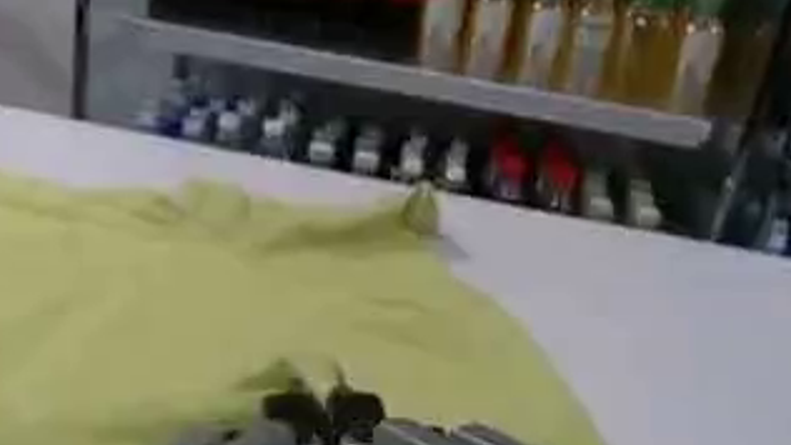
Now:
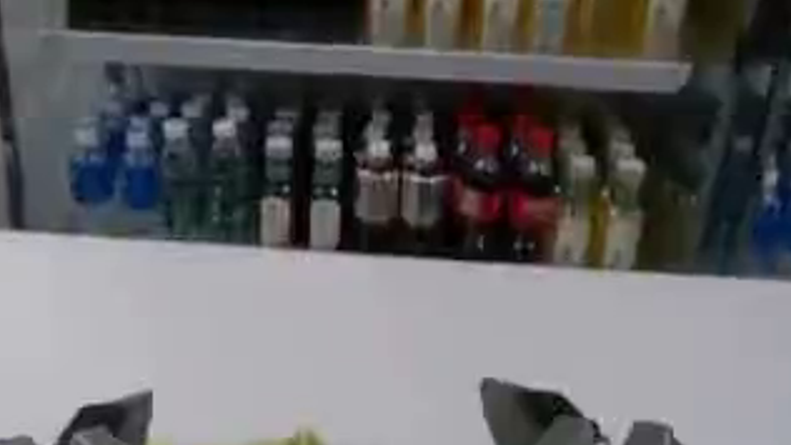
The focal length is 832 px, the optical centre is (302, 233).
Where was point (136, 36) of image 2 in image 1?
[207, 32]
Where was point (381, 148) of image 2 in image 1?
[415, 165]
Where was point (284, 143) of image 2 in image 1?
[326, 148]
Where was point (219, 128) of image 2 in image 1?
[268, 126]
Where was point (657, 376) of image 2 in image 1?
[590, 286]
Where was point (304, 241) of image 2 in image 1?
hidden
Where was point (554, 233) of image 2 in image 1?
hidden
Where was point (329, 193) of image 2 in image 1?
hidden
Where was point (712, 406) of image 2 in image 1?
[629, 309]
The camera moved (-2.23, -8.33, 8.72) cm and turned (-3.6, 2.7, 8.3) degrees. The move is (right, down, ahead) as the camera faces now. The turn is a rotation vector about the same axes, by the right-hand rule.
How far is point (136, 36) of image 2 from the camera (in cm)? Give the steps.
Match in image 1: (207, 32)
Lens distortion: small
With the camera's turn undone = (207, 32) rotated by (3.6, -2.7, -8.3) degrees = (133, -7)
Shift in y = -7 − 36 = -43 px
Pixels from centre = -7 − 233 = -240 px
Depth = (focal length × move down − pixels from centre × move ahead) / shift = (832 × (-8.33) − (-240) × 8.72) / (-43) = (-6930.56 − (-2092.8)) / (-43) = -4837.76 / (-43) = 112.5 cm
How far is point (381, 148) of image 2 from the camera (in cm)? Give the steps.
Match in image 1: (415, 165)
Lens distortion: small
With the camera's turn undone = (415, 165) rotated by (3.6, -2.7, -8.3) degrees = (361, 100)
Shift in y = 100 − 148 = -48 px
Pixels from centre = 100 − 233 = -133 px
Depth = (focal length × move down − pixels from centre × move ahead) / shift = (832 × (-8.33) − (-133) × 8.72) / (-48) = (-6930.56 − (-1159.76)) / (-48) = -5770.8 / (-48) = 120.2 cm
